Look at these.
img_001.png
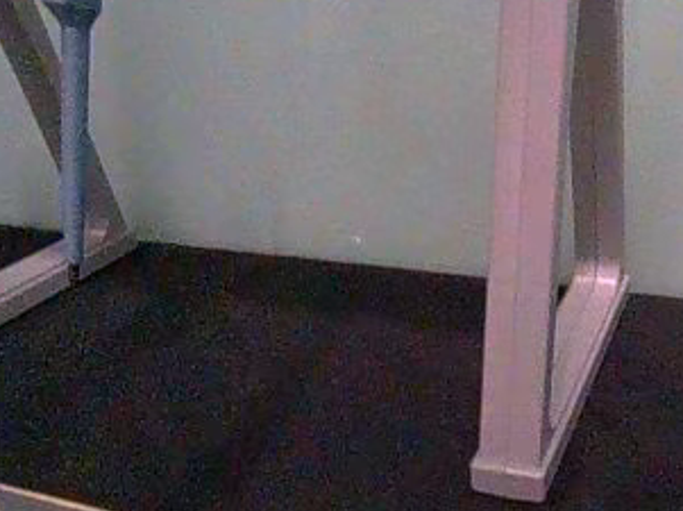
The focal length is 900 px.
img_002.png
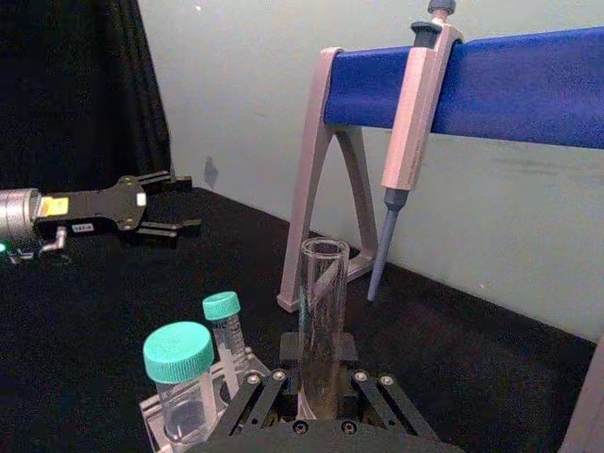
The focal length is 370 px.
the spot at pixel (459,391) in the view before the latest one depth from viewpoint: 0.354 m
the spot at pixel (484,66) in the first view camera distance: 0.426 m
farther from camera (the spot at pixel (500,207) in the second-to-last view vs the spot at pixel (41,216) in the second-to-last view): the spot at pixel (41,216) in the second-to-last view
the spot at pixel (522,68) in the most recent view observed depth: 0.238 m
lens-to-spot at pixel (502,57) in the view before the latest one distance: 0.269 m
